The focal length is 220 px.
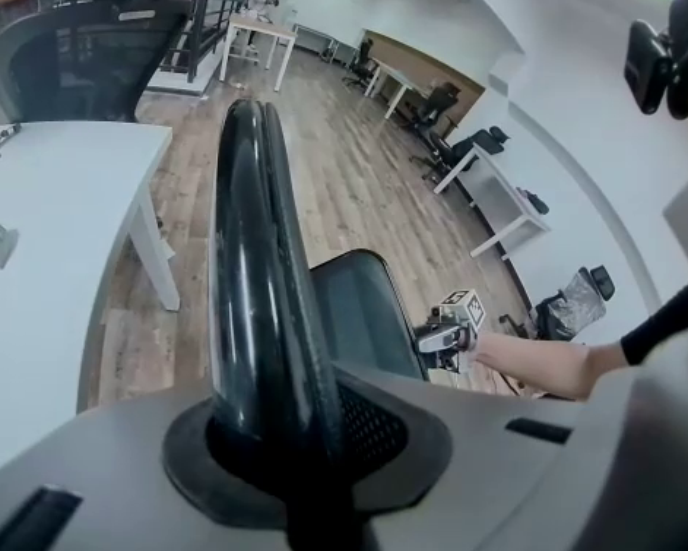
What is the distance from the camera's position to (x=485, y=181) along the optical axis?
2.93m

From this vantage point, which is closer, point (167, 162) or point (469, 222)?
point (167, 162)

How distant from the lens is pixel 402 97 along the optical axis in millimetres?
3574

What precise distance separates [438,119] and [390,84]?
1713 mm

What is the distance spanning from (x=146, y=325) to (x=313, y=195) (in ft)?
4.32

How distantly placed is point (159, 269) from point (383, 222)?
1.61 meters

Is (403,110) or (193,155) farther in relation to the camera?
(403,110)

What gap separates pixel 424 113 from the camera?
315.9 centimetres

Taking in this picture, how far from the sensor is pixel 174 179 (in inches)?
39.72

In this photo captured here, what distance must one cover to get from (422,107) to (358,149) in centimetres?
204.3

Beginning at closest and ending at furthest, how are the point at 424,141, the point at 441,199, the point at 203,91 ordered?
the point at 203,91 → the point at 441,199 → the point at 424,141

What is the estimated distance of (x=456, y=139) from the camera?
3079 mm

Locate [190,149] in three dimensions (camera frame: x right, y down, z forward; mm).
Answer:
(-1048, -886, 1157)

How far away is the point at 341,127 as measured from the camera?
7.835 ft

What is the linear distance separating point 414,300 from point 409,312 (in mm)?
114

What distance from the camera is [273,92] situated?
7.065 feet

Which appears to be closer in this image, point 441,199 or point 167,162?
point 167,162

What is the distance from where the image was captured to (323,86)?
3076 millimetres

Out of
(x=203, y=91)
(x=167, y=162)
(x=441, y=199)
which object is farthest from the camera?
(x=441, y=199)

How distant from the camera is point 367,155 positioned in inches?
90.40

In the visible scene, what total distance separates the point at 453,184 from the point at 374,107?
7.012ft

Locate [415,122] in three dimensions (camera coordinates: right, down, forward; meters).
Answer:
(1.414, -2.736, 3.502)

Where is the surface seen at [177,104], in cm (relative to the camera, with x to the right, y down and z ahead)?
(-145.0, -156.6, 128.9)
